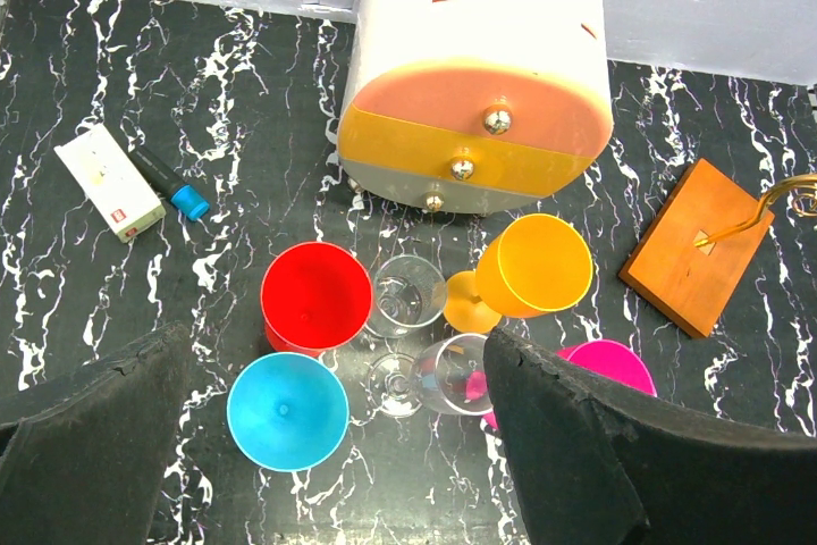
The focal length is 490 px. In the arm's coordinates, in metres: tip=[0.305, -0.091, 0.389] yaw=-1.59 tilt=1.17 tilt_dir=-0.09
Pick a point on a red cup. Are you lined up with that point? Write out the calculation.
Red cup: at (318, 286)
Going straight down, the gripper lands at: (291, 388)
Offset right in the image ~ 0.022 m
Offset up in the image ~ 0.088 m
Image right, in the arm's axes = (cos(yaw), sin(yaw)) = (cos(-1.59), sin(-1.59)) = (-0.019, -1.000)
Image up, in the arm's axes = (-sin(yaw), cos(yaw)) = (1.000, -0.019)
Move = offset right * image right + offset up * image up = 0.022 * (-0.019, -1.000) + 0.088 * (1.000, -0.019) = (0.088, -0.024) m
Goal = tip + move = (0.305, -0.091) + (0.088, -0.024) = (0.393, -0.115) m
Length of the move = sqrt(0.088**2 + (-0.024)**2) = 0.091 m
Lined up (within 0.02 m)? 0.091 >= 0.02, so no
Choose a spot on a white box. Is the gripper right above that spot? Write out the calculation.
White box: at (120, 193)
Going straight down, the gripper lands at: (291, 388)
Offset right in the image ~ -0.175 m
Offset up in the image ~ 0.197 m
Image right, in the arm's axes = (cos(yaw), sin(yaw)) = (cos(-1.59), sin(-1.59)) = (-0.019, -1.000)
Image up, in the arm's axes = (-sin(yaw), cos(yaw)) = (1.000, -0.019)
Move = offset right * image right + offset up * image up = -0.175 * (-0.019, -1.000) + 0.197 * (1.000, -0.019) = (0.200, 0.171) m
Goal = tip + move = (0.305, -0.091) + (0.200, 0.171) = (0.505, 0.080) m
Length of the move = sqrt(0.200**2 + 0.171**2) = 0.263 m
Lined up (within 0.02 m)? 0.263 >= 0.02, so no
